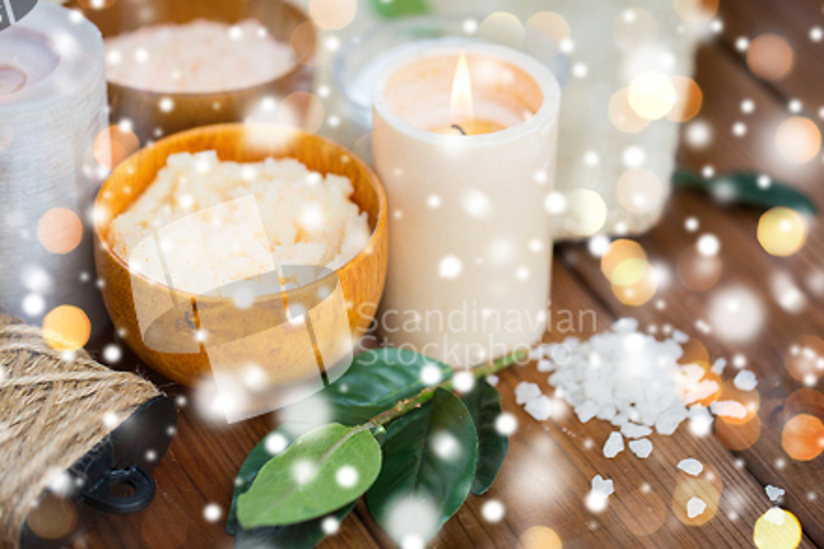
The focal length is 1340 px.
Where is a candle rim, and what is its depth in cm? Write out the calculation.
Location: (471, 51)
Edge pixels: (374, 90), (559, 94)
Apparent size = sqrt((559 - 374)^2 + (94 - 90)^2) = 185 px
Physical size: about 7.0 cm
Distance = focal length * physical size / apparent size = 1340 * 7.0 / 185 = 50.7 cm
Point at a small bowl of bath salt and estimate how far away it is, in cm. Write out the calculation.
Location: (243, 262)
Edge pixels: (98, 206), (374, 310)
Apparent size = sqrt((374 - 98)^2 + (310 - 206)^2) = 295 px
Physical size: about 10.9 cm
Distance = focal length * physical size / apparent size = 1340 * 10.9 / 295 = 49.5 cm
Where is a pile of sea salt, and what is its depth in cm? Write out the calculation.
Location: (630, 387)
Edge pixels: (520, 383), (752, 389)
Apparent size = sqrt((752 - 520)^2 + (389 - 383)^2) = 232 px
Physical size: about 9.0 cm
Distance = focal length * physical size / apparent size = 1340 * 9.0 / 232 = 52.0 cm
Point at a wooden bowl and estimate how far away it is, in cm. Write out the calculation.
Location: (223, 310)
Edge pixels: (103, 284), (383, 266)
Apparent size = sqrt((383 - 103)^2 + (284 - 266)^2) = 281 px
Physical size: about 10.1 cm
Distance = focal length * physical size / apparent size = 1340 * 10.1 / 281 = 48.2 cm
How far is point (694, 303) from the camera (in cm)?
56.3
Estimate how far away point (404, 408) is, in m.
0.501
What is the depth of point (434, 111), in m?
0.540
